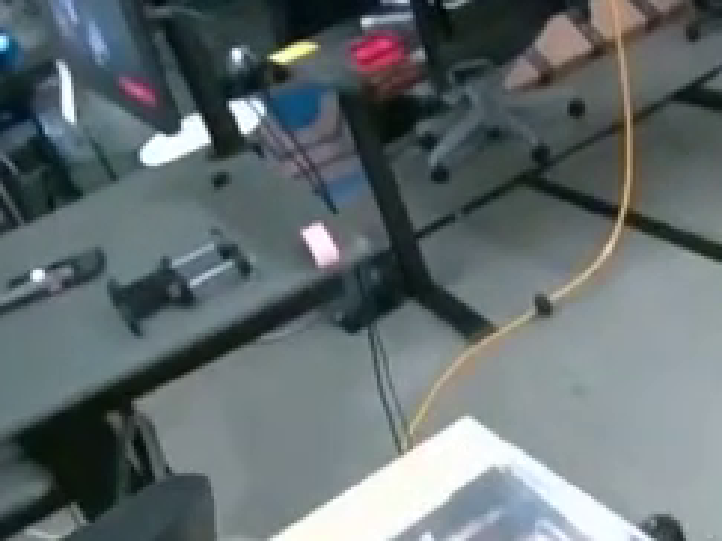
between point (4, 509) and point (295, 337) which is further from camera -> point (295, 337)
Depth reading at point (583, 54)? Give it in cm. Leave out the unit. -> 418
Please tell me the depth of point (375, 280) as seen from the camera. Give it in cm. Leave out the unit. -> 301
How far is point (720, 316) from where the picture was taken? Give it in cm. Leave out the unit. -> 243
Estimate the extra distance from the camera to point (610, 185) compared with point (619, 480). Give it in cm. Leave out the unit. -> 122
